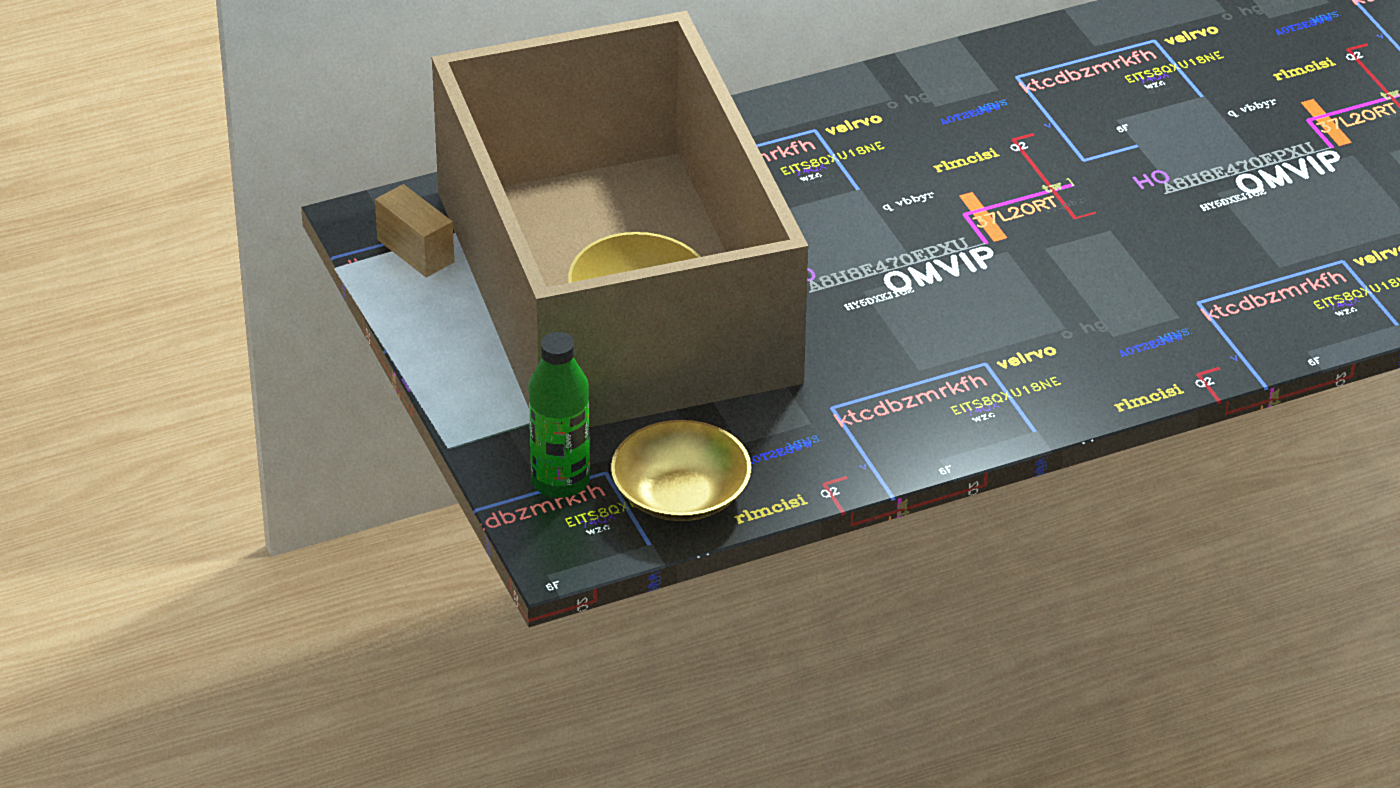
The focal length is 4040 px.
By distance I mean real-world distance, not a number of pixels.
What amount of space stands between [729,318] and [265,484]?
94.3cm

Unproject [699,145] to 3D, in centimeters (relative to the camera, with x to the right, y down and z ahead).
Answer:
(0.0, -24.6, 399.6)

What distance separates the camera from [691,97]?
3.99 metres

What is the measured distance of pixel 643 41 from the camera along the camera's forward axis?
13.072ft

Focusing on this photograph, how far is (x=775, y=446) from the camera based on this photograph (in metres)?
3.77

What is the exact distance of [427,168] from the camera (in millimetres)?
4329

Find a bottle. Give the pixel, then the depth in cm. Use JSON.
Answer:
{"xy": [559, 420], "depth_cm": 365.2}

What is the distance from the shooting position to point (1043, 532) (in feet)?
15.21

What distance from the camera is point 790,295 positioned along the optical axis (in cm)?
375.6

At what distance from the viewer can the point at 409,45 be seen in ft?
13.82

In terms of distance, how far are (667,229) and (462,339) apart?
0.842 ft

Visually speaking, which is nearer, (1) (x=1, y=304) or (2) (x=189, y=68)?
(1) (x=1, y=304)

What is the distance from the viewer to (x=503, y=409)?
3803 mm

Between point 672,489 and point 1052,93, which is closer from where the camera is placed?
point 672,489

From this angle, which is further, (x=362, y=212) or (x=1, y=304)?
(x=1, y=304)

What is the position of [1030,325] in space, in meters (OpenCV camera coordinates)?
(0.319, -0.066, 3.901)

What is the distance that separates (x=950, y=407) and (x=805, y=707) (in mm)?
709

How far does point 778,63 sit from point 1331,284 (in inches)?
30.17
